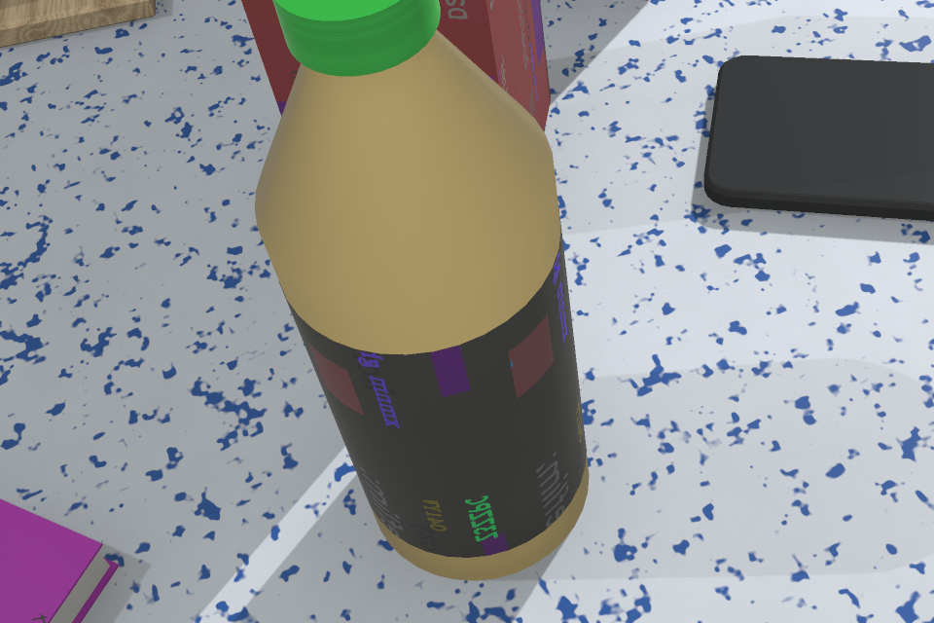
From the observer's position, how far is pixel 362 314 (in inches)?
10.25

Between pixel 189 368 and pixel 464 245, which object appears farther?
pixel 189 368

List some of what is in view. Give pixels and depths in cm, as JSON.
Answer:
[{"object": "bottle", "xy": [428, 284], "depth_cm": 25.3}]

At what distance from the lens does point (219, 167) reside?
0.474 metres

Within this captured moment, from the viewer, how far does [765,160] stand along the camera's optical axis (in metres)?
0.429

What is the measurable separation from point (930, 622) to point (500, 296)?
160 millimetres

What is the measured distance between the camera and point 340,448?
0.392m

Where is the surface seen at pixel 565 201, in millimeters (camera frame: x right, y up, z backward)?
(35, 39, -441)

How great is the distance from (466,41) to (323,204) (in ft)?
0.427

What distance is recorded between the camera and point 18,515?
0.375 m

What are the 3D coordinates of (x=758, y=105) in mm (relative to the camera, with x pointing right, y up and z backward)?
(103, 73, -445)

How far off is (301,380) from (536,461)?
4.54 inches

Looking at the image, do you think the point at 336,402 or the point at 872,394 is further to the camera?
the point at 872,394

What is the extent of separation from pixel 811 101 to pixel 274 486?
22.8 cm

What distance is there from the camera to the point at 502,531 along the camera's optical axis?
1.106 ft

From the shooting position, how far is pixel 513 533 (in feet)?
1.117

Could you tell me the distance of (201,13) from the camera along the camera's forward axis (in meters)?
0.532
